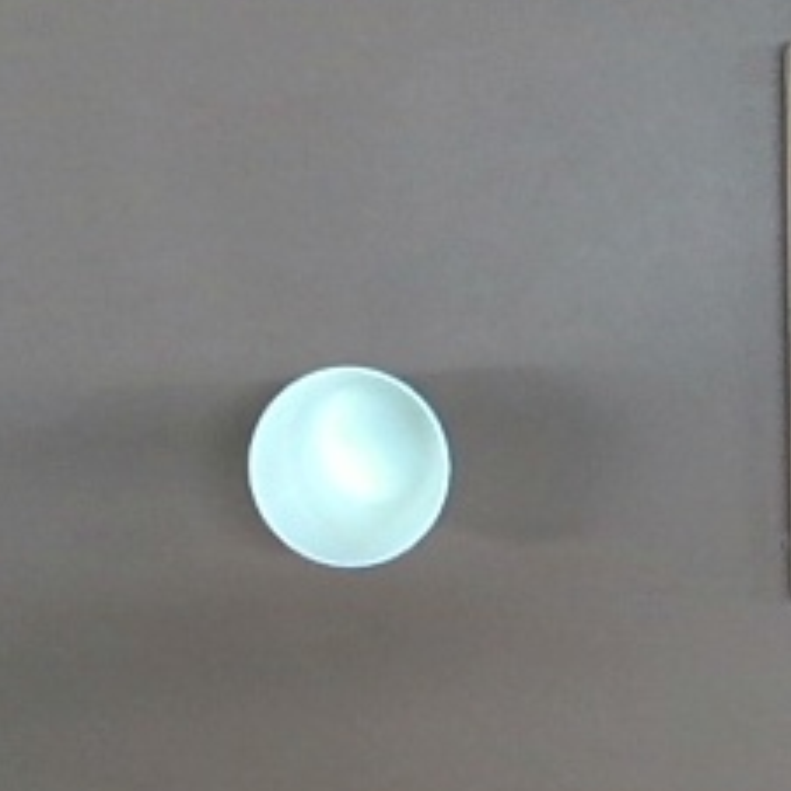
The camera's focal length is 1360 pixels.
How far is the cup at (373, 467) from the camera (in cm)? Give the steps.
Real span: about 8.1 cm
Opposite edges: (250, 467), (449, 467)
Span in the image = 449 - 250 = 199 px
Distance = focal length * real span / span in the image = 1360 * 8.1 / 199 = 55.4 cm
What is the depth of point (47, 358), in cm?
59.4
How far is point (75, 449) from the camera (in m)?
0.597
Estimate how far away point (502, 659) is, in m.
0.595
